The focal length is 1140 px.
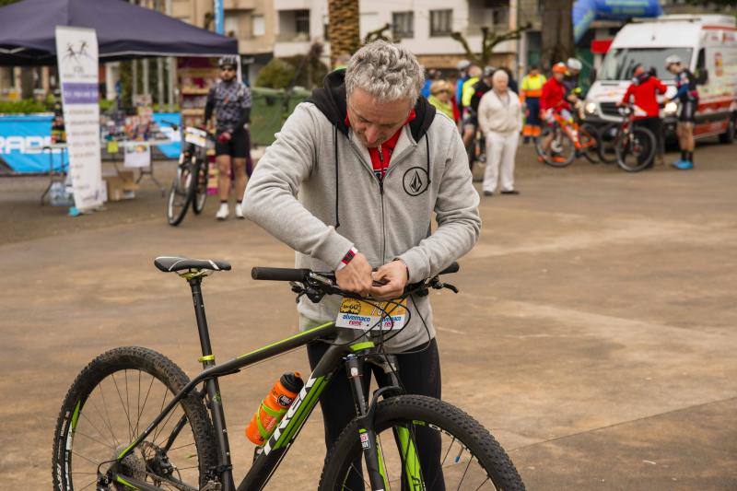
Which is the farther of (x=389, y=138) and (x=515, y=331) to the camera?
(x=515, y=331)

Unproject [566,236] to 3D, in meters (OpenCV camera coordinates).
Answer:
(1.95, -0.09, 11.27)

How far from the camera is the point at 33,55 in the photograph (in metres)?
14.7

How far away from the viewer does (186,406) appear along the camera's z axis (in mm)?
3455

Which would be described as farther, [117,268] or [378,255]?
[117,268]

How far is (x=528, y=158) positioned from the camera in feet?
68.5

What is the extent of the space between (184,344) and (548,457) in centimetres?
285

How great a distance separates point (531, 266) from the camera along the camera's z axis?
9555mm

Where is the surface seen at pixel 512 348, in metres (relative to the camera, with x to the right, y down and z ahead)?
(0.85, 0.61, 6.70)

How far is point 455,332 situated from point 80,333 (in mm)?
2384

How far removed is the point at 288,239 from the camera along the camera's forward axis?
3053 mm

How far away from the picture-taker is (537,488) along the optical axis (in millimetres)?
4430

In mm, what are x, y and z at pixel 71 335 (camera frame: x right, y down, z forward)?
(-1880, 571, 7215)

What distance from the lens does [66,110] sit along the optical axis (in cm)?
1374

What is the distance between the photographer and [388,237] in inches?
129

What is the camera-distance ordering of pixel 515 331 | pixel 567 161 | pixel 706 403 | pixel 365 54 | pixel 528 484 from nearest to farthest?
1. pixel 365 54
2. pixel 528 484
3. pixel 706 403
4. pixel 515 331
5. pixel 567 161

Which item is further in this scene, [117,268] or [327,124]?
[117,268]

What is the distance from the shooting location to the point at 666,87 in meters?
19.4

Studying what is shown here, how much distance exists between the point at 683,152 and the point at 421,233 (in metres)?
16.4

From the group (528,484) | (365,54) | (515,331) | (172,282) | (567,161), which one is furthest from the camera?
(567,161)

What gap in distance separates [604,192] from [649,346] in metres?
8.65

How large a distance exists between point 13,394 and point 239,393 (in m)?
1.17

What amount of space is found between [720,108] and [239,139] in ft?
44.0
